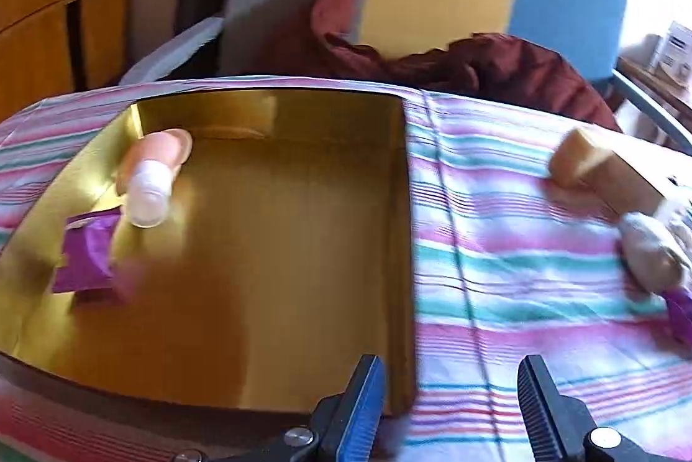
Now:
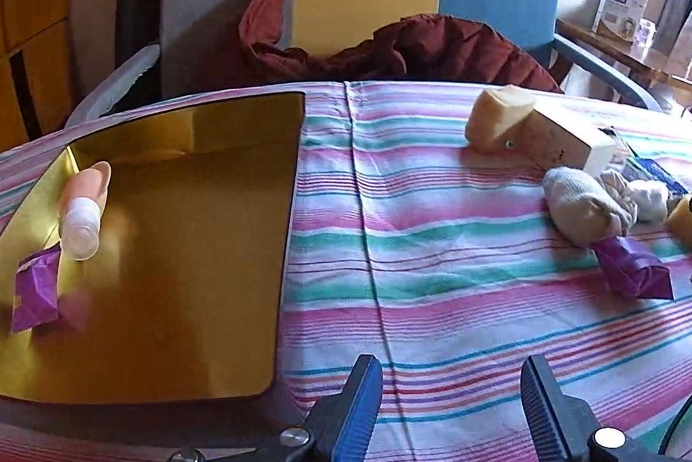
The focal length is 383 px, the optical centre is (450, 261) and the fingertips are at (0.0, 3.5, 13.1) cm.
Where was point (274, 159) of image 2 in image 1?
[358, 160]
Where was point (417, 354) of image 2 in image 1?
[509, 378]
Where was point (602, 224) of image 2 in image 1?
[675, 274]
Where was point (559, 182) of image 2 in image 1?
[638, 228]
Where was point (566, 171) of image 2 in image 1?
[643, 218]
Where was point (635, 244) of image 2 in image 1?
out of view
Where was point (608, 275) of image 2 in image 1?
[675, 322]
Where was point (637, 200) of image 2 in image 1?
out of view
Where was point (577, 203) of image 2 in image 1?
[655, 251]
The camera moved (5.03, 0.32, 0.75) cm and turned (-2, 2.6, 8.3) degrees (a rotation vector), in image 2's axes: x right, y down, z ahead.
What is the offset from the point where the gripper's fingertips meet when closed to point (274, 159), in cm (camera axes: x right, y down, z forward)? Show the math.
Match in image 1: (358, 160)
Lens distortion: too large to triangulate
Depth by eye: about 30.4 cm
Right of the camera: about -15.5 cm
Down from the camera: about -9.0 cm
From the fingertips = (right, down, depth) - fingertips = (-15.5, -9.0, 30.4) - (0.0, 3.5, 13.1) = (-15.5, -12.5, 17.3) cm
Between the fingers? no
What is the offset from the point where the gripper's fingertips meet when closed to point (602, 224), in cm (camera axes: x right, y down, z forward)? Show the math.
Match in image 1: (675, 274)
Lens distortion: too large to triangulate
Depth by eye: about 25.8 cm
Right of the camera: about 10.9 cm
Down from the camera: about -2.7 cm
From the fingertips = (right, down, depth) - fingertips = (10.9, -2.7, 25.8) - (0.0, 3.5, 13.1) = (10.9, -6.2, 12.7) cm
Between the fingers? no
